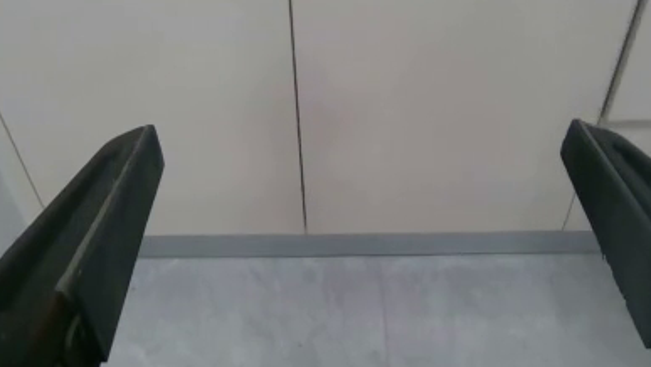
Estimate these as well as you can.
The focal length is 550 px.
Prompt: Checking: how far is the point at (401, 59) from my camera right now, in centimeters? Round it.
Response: roughly 67 centimeters

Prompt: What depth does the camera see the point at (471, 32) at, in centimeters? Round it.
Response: roughly 65 centimeters

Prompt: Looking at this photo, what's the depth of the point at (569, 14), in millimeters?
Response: roughly 633 millimeters

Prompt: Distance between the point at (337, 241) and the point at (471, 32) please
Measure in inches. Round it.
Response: roughly 18 inches

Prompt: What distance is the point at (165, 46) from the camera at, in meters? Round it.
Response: roughly 0.66 meters

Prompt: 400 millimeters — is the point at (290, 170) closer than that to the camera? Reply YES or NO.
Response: NO

